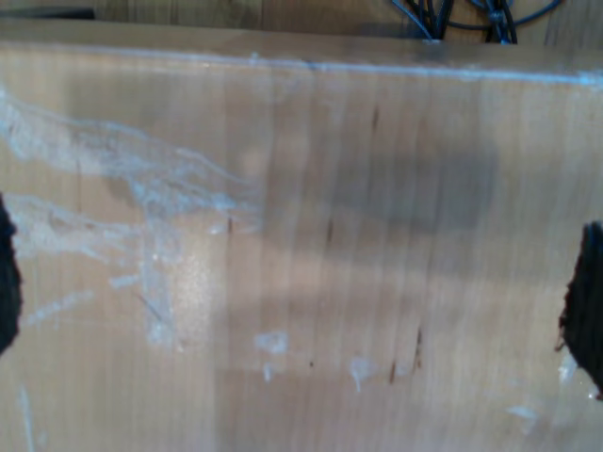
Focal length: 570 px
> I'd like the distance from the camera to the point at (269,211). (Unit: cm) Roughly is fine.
11cm
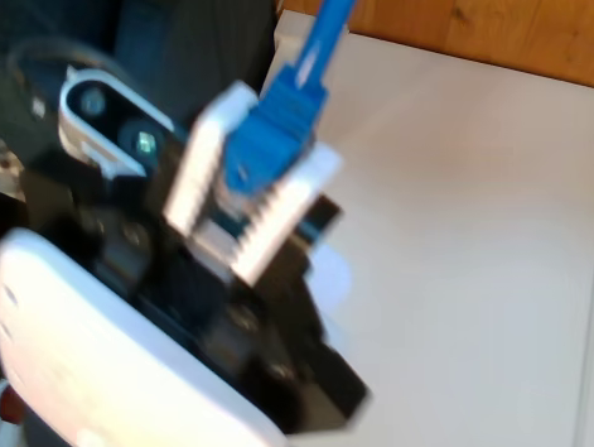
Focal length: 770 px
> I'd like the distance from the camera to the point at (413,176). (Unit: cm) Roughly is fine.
200cm
